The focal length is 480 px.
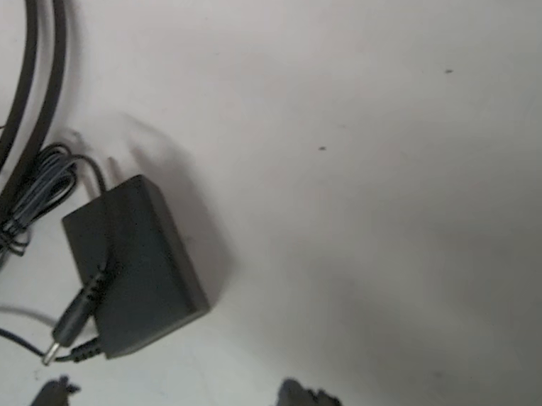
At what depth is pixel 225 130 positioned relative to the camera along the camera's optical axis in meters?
0.192

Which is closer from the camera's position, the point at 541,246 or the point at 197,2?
the point at 541,246

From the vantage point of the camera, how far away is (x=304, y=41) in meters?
0.197

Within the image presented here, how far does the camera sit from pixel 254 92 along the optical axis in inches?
7.66

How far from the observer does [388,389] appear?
17.3 cm

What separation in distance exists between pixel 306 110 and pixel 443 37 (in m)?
0.057

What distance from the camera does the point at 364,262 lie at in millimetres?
180

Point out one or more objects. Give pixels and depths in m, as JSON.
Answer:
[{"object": "black power adapter", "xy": [133, 263], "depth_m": 0.160}, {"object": "small barrel plug", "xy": [64, 338], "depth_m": 0.153}]

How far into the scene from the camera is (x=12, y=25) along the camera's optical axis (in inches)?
8.28

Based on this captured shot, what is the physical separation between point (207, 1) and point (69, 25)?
2.69 inches

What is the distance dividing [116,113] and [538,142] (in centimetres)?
15.6

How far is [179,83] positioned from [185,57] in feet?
0.039

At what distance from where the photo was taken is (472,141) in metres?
0.186

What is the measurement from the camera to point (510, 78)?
189 millimetres

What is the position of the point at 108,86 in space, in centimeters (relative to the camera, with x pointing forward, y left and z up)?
(20.0, 7.3, 4.8)

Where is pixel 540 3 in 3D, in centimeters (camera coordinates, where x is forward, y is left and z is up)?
(19.4, -9.7, 7.1)

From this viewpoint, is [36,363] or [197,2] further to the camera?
[197,2]
